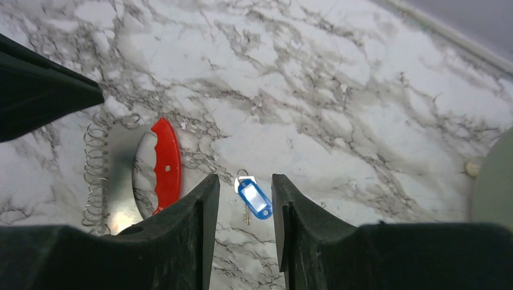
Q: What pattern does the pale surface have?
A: It has a marbled pattern of grey veins on white.
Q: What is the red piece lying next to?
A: a silvery-grey metal piece
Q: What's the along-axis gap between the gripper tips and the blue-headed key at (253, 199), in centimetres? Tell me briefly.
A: Still 6.0 cm.
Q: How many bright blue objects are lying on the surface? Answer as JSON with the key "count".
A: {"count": 1}
